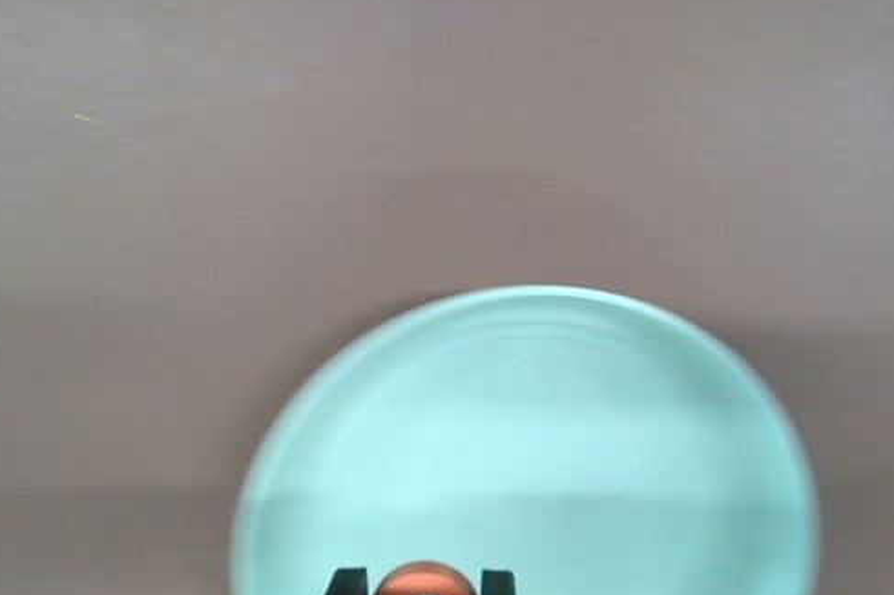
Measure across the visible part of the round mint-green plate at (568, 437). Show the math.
Physical span ≈ 19.0 cm
Opposite edges: (263, 443), (816, 523)
Apparent span = √((816 − 263)² + (523 − 443)²) = 559 px
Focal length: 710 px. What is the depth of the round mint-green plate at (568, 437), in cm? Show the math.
Distance = focal length × physical span / apparent span = 710 × 19.0 / 559 = 24.1 cm
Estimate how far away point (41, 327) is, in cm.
23.9
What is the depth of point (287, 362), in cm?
24.7
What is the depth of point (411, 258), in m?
0.242
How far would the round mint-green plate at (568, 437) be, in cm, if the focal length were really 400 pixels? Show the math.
Distance = focal length × physical span / apparent span = 400 × 19.0 / 559 = 13.6 cm
